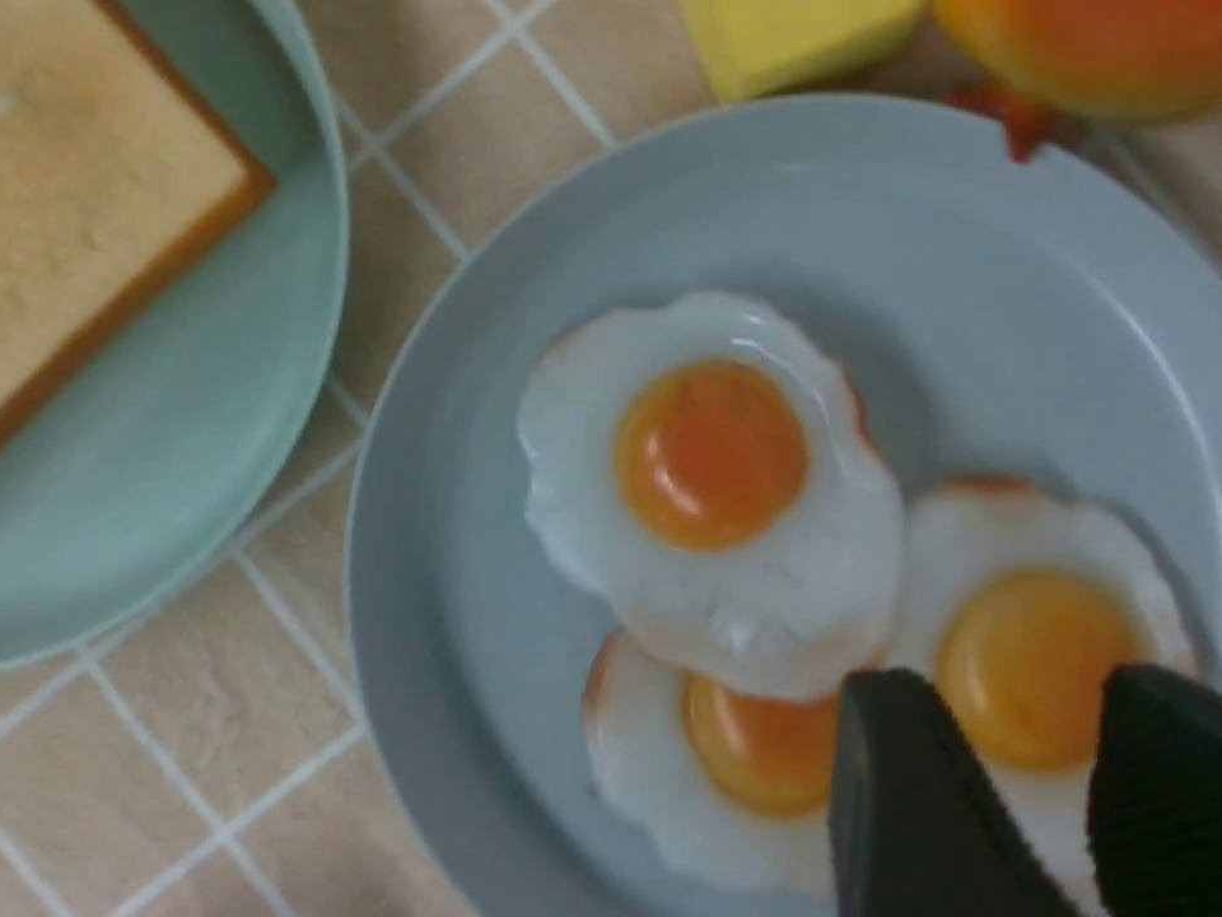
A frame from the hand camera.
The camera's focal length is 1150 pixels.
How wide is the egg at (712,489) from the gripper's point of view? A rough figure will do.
It's about 0.09 meters across.
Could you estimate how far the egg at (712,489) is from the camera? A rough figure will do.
Close to 0.23 meters.
